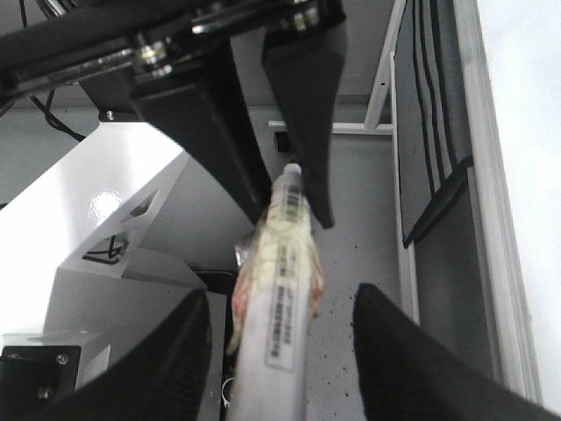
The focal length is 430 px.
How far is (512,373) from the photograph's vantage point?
0.840ft

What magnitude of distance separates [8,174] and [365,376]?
58.75 inches

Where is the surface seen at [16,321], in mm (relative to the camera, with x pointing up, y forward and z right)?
(-131, 474, -293)

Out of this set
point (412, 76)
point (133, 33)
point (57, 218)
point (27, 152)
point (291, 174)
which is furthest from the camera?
point (27, 152)

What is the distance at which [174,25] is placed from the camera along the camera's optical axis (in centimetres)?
11.1

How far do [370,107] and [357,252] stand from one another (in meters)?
0.38

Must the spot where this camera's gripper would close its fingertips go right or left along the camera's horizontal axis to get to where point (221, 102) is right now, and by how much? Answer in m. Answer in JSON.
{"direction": "left", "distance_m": 0.019}

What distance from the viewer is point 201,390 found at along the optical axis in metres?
0.10

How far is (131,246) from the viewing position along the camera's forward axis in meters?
0.56

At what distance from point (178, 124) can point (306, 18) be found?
4.4cm

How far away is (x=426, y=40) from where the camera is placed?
22.64 inches

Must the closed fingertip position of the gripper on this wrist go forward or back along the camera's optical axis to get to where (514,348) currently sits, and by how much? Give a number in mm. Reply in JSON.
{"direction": "forward", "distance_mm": 142}

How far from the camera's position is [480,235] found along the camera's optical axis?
1.002ft

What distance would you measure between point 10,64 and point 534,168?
0.955ft

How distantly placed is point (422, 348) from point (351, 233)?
1.09 m

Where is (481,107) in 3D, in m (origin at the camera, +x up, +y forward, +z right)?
(0.072, 0.329, 0.150)

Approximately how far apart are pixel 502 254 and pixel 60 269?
45.2cm

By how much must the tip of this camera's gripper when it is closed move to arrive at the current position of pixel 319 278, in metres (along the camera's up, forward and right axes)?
(0.010, 0.006, 0.010)

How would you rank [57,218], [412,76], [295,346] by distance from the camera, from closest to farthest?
1. [295,346]
2. [57,218]
3. [412,76]

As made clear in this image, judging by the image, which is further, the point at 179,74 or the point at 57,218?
the point at 57,218

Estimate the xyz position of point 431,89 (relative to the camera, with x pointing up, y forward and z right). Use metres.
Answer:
(0.141, 0.541, 0.185)

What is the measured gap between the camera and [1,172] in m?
1.32

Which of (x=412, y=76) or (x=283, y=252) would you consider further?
(x=412, y=76)

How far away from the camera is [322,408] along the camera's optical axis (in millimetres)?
1003

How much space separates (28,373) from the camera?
0.34 m

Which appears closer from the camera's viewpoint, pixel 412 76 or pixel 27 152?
pixel 412 76

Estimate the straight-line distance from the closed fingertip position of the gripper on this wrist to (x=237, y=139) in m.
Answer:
0.06
